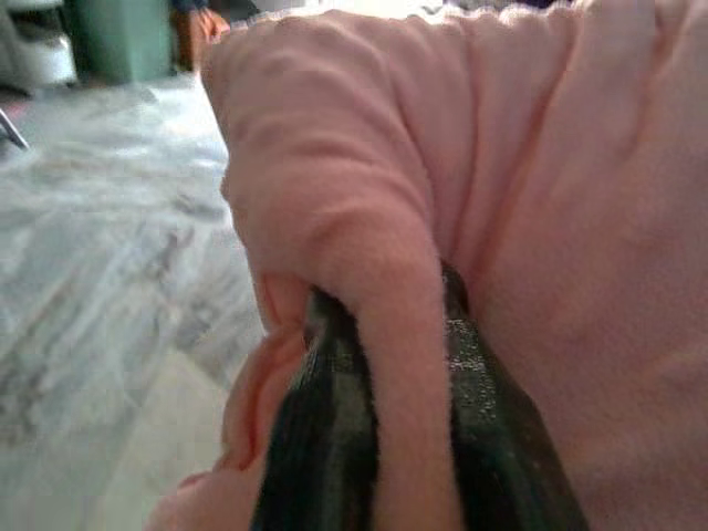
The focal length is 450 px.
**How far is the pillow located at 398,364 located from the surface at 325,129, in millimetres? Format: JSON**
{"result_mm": 57}

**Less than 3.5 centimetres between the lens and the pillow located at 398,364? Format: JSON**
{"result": false}

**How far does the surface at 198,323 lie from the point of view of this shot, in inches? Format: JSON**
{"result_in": 42.6}

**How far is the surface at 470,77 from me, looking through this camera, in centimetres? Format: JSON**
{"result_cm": 11.8}

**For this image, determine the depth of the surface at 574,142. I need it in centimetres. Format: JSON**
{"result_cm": 10.8}

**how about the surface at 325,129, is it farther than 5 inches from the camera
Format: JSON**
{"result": false}

